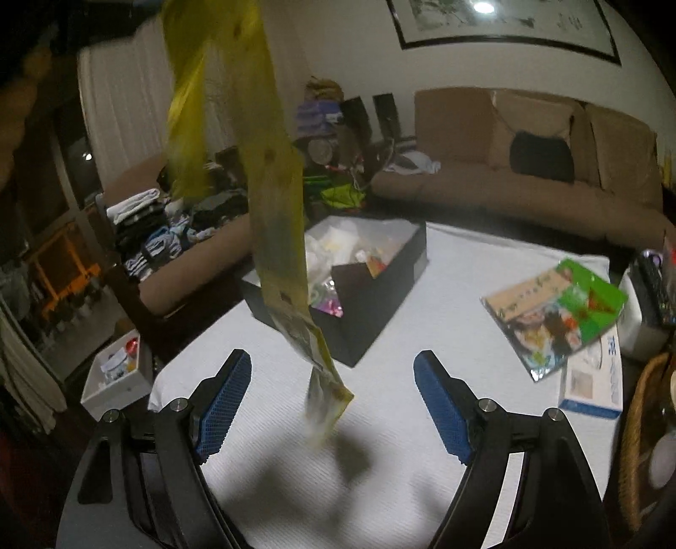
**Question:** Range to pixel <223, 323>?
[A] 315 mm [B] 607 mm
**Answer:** [B] 607 mm

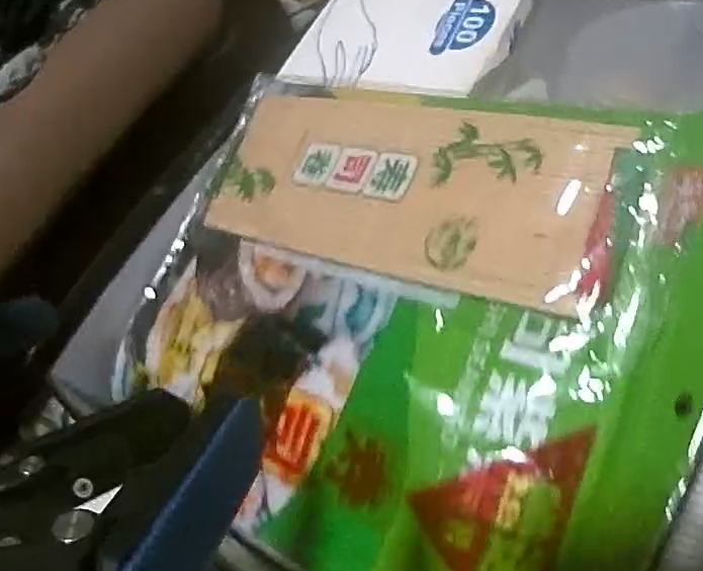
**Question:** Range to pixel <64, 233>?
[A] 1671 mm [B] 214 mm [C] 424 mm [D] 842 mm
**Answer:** [D] 842 mm

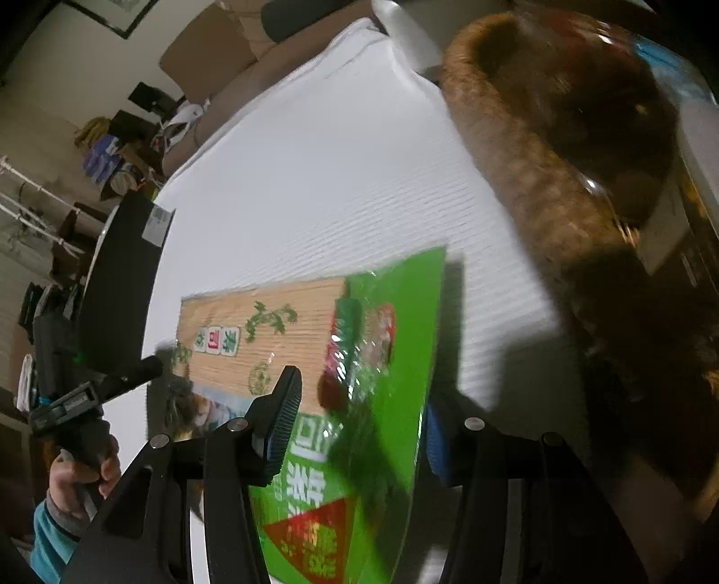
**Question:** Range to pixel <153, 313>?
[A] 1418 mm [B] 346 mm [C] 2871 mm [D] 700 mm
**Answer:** [B] 346 mm

